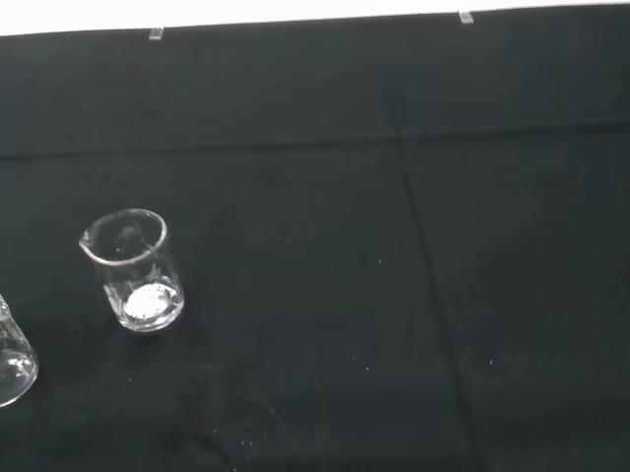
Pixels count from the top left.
What's the length of the vector from point (x=494, y=138) to the cloth @ (x=394, y=247) in metres? Tell me briefly. The straight-line distance between point (x=494, y=138) and the cloth @ (x=394, y=247) is 0.240 meters.
Estimate how far from the lens the cloth @ (x=394, y=247) is. I need it in metres. Tell me briefly. The estimated depth of the cloth @ (x=394, y=247) from the camera is 0.632 meters.
Is the camera closer to point (x=494, y=138) than to point (x=578, y=456)? Write 1 for yes and 0 for no. 0
Could you work out the distance between point (x=573, y=355) and point (x=397, y=66) in metres? Tell me briefly. The vector from point (x=573, y=355) to point (x=397, y=66) has a length of 0.527 meters.
What's the range from the camera to point (x=102, y=182) in metres? Tell me briefly. Measured from the camera, point (x=102, y=182) is 0.718 meters away.
How much farther into the scene does point (x=397, y=66) lie than point (x=573, y=355) in metres? Tell me briefly. Along the optical axis, point (x=397, y=66) is offset behind point (x=573, y=355) by 0.369 meters.
distance from camera to point (x=249, y=454) in metres? Tell me briefly. The distance between the lens and point (x=249, y=454) is 0.473 meters.
